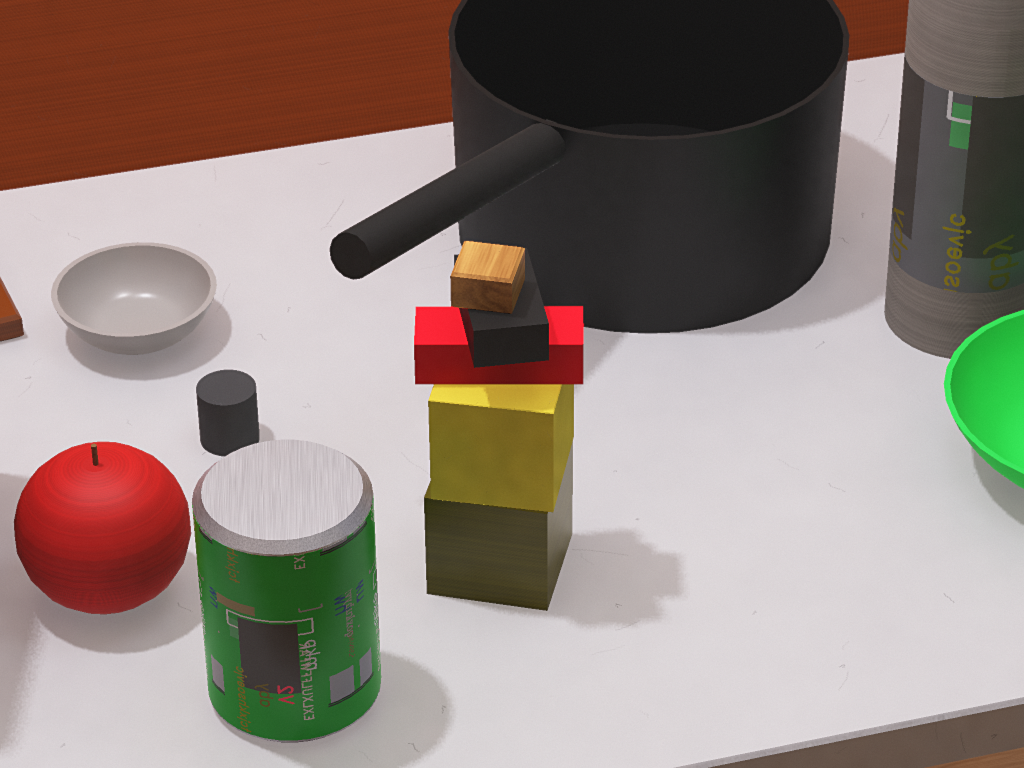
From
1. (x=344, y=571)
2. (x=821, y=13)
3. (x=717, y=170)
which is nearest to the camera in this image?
(x=344, y=571)

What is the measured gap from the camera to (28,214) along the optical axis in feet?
5.34

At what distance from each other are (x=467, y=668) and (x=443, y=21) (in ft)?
2.15

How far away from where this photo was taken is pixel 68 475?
1.34 meters

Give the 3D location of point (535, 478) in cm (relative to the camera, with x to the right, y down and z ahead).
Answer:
(1.0, 4.0, 132.8)

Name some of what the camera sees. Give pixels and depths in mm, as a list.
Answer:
- can [288, 589]: 1248 mm
- cube [500, 443]: 1320 mm

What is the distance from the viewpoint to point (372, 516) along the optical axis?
126.6 centimetres

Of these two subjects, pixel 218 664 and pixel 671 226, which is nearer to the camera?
pixel 218 664

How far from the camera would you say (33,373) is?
4.970ft

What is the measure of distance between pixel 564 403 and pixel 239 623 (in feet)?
0.58

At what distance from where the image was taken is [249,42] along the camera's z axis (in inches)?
73.58

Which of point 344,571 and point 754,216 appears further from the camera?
point 754,216

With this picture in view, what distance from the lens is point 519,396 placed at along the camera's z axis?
1315 mm

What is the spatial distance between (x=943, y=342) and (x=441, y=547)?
0.987 ft

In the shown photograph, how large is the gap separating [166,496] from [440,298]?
0.26 m

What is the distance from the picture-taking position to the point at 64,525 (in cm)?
132.6

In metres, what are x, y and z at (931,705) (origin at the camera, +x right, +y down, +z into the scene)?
(0.178, 0.137, 1.319)

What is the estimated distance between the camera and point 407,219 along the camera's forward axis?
1.37m
